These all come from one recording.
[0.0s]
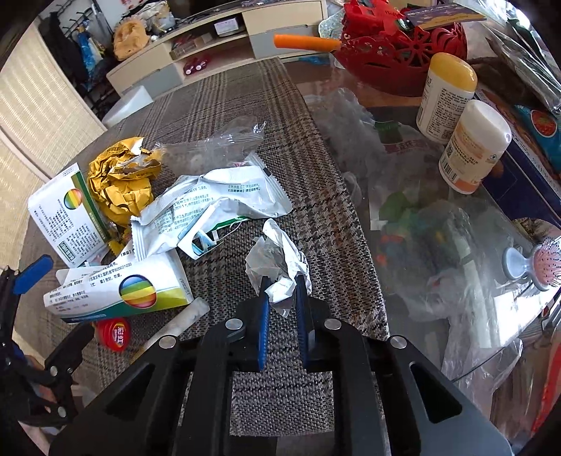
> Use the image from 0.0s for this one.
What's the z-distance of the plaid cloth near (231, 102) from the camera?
About 10.6 inches from the camera.
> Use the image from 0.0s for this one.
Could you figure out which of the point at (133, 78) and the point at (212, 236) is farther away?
The farther one is the point at (133, 78).
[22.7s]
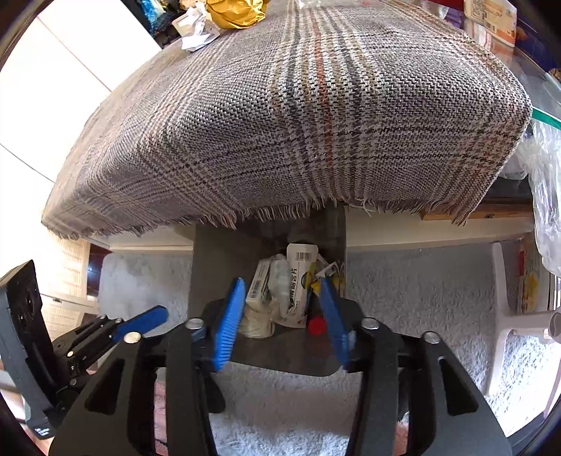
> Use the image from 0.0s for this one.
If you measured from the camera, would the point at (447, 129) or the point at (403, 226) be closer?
It's the point at (447, 129).
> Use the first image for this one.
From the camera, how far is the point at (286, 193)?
Approximately 7.1 inches.
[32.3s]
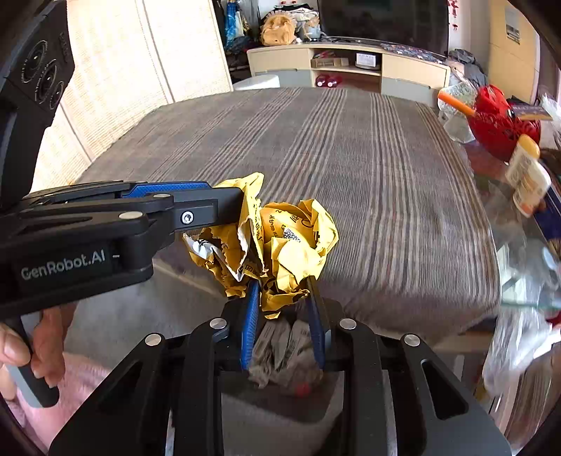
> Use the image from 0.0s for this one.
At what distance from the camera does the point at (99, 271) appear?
It's 4.2 inches away.
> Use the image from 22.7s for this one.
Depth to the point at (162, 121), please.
Looks like 5.0 inches.
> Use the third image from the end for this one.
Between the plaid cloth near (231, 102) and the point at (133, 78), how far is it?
That's roughly 55.6 inches.
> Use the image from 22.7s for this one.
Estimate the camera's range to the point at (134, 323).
That's 5.7 inches.
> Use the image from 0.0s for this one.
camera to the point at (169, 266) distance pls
The camera is 5.4 inches from the point at (169, 266).
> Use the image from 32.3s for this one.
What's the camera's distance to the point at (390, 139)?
Roughly 12.3 inches.
